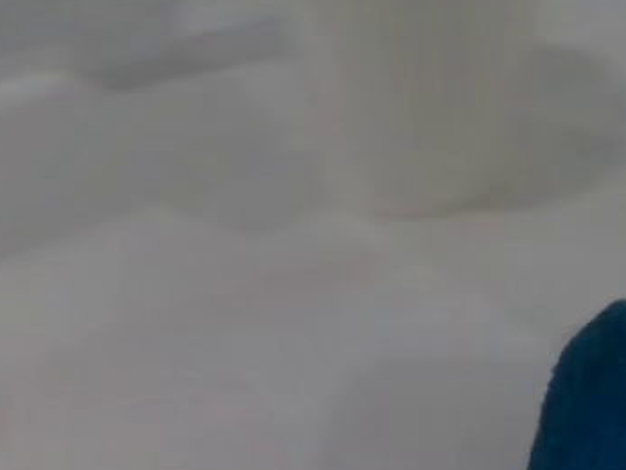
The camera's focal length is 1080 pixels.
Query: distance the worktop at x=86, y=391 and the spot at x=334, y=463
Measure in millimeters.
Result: approx 65 millimeters
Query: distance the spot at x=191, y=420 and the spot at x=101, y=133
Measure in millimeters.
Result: approx 114 millimeters
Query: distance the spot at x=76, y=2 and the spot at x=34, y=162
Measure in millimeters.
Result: approx 86 millimeters
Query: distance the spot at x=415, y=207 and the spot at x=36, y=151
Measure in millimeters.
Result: approx 118 millimeters
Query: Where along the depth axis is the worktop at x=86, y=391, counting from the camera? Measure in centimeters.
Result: The worktop at x=86, y=391 sits about 27.4 centimeters away.
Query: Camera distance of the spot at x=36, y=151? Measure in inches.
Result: The depth is 13.3 inches.
